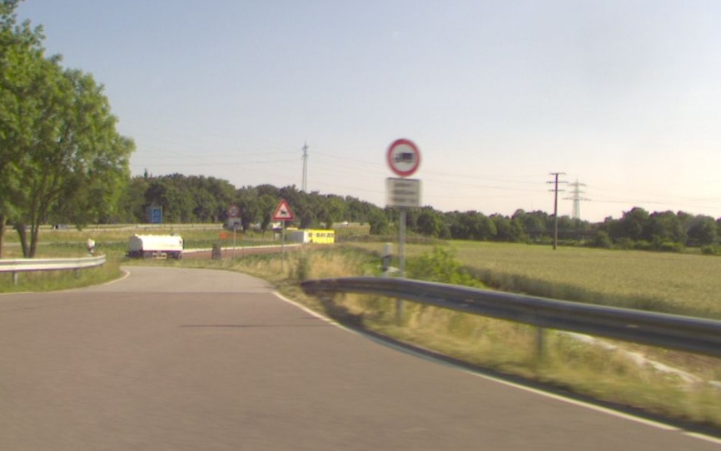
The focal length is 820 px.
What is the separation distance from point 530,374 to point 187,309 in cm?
764

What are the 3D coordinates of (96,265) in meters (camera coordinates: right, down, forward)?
(-9.06, 1.36, 27.09)

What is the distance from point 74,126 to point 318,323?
23.1 m

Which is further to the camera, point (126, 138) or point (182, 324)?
point (126, 138)

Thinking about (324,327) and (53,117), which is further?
(53,117)

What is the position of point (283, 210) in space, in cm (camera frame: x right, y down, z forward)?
(-288, -51, 3007)

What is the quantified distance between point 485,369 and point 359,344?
2120 mm

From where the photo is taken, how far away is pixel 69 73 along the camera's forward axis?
116ft

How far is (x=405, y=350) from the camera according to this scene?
10305 millimetres

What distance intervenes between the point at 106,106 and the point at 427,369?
29.9 metres

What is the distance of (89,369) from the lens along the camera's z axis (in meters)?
8.17

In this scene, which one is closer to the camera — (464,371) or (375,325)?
(464,371)

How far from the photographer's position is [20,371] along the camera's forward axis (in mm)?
7826

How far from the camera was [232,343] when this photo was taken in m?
10.4

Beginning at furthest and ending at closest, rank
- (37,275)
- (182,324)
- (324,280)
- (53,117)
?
(53,117), (37,275), (324,280), (182,324)

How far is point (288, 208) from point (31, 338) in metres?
20.0

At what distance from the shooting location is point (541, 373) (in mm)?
8957

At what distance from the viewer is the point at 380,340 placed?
1115cm

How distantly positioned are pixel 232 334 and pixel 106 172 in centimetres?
2500

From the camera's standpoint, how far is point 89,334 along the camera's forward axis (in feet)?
35.7

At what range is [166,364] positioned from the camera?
8.62 m

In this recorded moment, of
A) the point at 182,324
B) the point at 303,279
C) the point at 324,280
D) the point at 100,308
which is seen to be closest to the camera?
the point at 182,324

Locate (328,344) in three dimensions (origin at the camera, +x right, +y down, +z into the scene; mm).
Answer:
(-428, 1476, 10630)
